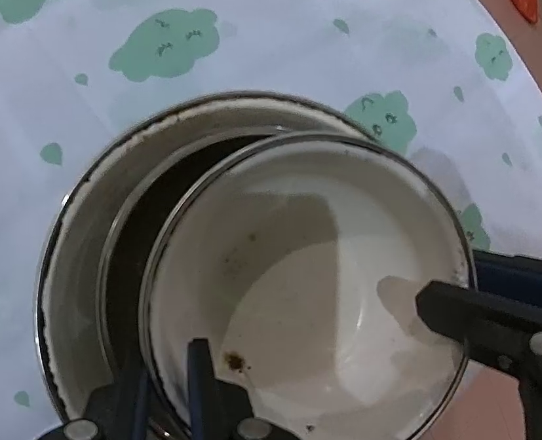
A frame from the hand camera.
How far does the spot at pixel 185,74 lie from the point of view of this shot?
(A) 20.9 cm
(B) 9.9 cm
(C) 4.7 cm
(A) 20.9 cm
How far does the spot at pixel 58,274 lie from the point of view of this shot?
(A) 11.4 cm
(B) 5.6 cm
(A) 11.4 cm
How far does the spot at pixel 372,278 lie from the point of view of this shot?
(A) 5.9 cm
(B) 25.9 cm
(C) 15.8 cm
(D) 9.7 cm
(C) 15.8 cm
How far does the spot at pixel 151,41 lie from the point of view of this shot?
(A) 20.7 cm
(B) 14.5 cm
(A) 20.7 cm
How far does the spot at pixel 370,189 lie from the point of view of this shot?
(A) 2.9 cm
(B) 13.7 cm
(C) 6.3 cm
(B) 13.7 cm
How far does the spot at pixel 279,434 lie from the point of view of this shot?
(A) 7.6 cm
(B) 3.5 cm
(A) 7.6 cm
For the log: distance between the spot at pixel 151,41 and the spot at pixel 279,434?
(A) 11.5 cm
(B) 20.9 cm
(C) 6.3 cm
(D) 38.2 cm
(B) 20.9 cm
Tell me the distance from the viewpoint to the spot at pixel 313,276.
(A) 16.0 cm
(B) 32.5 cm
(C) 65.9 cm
(A) 16.0 cm
